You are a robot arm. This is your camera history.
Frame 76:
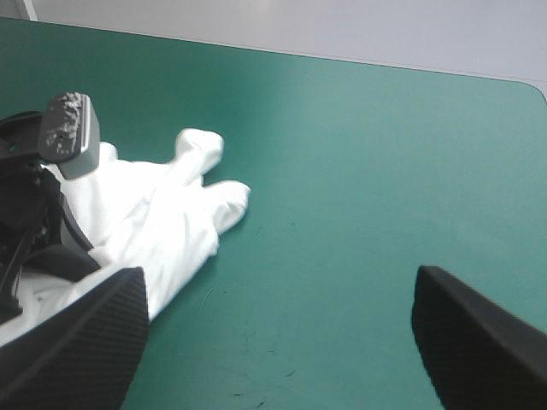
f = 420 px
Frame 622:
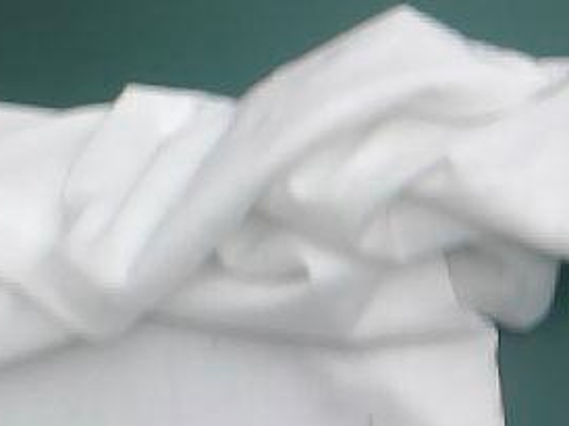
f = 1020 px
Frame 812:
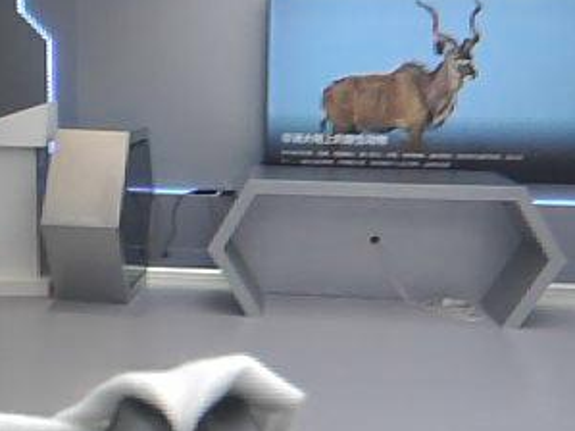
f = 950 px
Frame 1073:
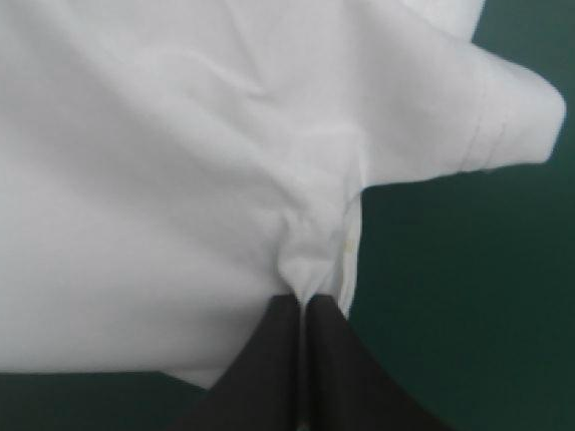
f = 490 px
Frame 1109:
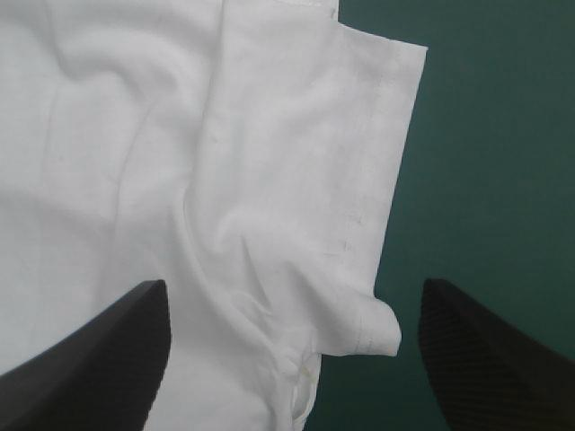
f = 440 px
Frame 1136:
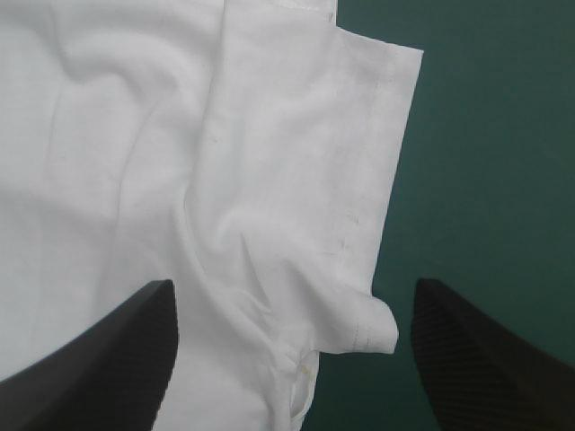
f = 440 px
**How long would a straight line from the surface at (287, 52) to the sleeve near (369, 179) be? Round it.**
About 3 in

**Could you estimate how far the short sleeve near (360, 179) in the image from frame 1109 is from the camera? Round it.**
About 10 in

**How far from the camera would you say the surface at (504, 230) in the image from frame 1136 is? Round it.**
About 10 in

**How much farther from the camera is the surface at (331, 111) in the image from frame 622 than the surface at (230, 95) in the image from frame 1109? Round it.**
3 in

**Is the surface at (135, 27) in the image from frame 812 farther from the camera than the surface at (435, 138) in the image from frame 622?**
Yes

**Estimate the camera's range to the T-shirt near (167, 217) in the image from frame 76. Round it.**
About 17 in

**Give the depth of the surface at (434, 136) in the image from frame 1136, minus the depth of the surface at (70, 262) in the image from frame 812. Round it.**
-96 in

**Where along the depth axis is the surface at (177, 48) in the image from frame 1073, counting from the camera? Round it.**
About 5 in

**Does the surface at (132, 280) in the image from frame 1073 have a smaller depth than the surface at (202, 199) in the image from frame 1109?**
Yes

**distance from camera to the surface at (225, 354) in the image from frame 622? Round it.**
About 14 in

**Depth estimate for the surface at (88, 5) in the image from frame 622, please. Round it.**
About 17 in

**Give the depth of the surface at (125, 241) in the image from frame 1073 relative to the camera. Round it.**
About 5 in

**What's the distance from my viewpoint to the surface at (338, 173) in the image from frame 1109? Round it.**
About 10 in

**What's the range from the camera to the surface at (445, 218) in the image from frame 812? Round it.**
About 112 in

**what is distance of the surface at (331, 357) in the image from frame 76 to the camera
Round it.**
About 14 in

